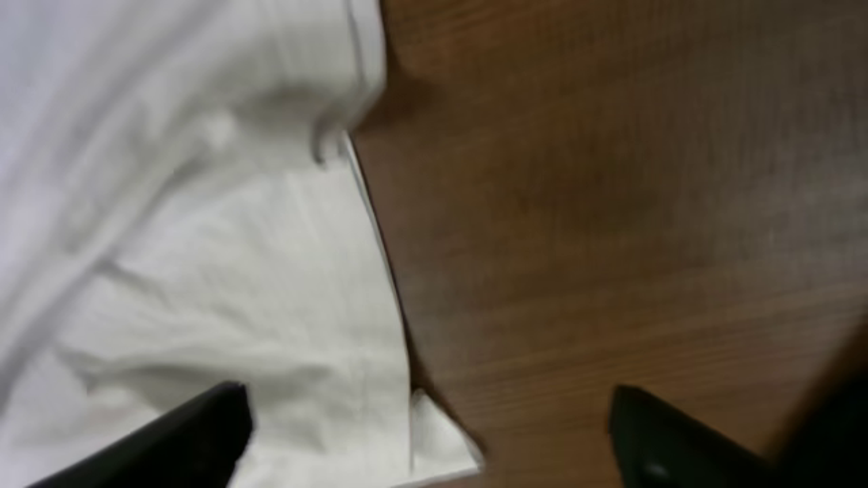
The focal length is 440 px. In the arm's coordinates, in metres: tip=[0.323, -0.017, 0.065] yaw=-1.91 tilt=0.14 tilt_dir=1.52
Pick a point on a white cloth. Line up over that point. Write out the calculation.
White cloth: pixel (194, 273)
Spot straight below the gripper: (458, 242)
Gap right in the image ≈ -0.114 m
Gap up in the image ≈ -0.023 m
Image right, in the arm's axes = (cos(yaw), sin(yaw)) = (cos(-1.91), sin(-1.91)) = (-0.333, -0.943)
Image up, in the arm's axes = (-sin(yaw), cos(yaw)) = (0.943, -0.333)
Move = gap right × image right + gap up × image up = -0.114 × (-0.333, -0.943) + (-0.023) × (0.943, -0.333) = (0.016, 0.115) m
Target = tip + move = (0.323, -0.017) + (0.016, 0.115) = (0.339, 0.098) m
Distance to move = √(0.016² + 0.115²) = 0.116 m
Lined up before moving (within 0.02 m)? 0.116 ≥ 0.02, so no
